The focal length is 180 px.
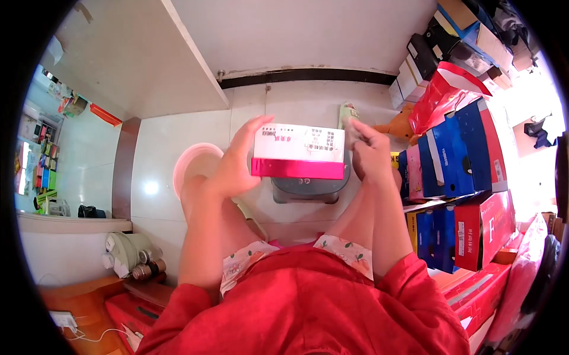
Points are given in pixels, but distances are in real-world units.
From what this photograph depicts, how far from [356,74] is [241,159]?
0.999 m

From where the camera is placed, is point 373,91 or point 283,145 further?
point 373,91

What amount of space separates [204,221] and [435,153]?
1.951 feet

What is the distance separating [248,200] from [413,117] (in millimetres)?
876

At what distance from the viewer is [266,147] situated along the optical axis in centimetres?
30.3

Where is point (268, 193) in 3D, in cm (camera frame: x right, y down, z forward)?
(-11.8, 7.5, 85.9)

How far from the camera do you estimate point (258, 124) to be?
0.860 feet

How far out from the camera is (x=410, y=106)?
2.392ft

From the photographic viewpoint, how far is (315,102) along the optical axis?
3.031ft

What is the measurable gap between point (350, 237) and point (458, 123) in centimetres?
42.2

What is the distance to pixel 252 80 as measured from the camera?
927mm

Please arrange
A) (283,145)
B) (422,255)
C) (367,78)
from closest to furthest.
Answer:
(283,145) → (422,255) → (367,78)

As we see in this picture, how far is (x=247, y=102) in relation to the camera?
97.3 centimetres

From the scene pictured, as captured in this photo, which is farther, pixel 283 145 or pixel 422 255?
pixel 422 255

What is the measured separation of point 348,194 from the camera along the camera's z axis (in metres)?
0.852

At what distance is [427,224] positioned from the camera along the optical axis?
1.600 feet

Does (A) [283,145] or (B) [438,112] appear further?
(B) [438,112]

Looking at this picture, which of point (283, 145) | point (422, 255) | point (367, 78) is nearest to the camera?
point (283, 145)

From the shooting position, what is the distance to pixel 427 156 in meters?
0.452

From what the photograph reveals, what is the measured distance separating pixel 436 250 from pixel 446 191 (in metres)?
0.205

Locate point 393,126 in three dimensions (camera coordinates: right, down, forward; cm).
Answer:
(46.9, -24.2, 74.2)

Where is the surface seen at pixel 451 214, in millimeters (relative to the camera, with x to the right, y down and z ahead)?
(444, 102, 360)

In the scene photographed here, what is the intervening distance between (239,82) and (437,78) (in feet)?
3.240
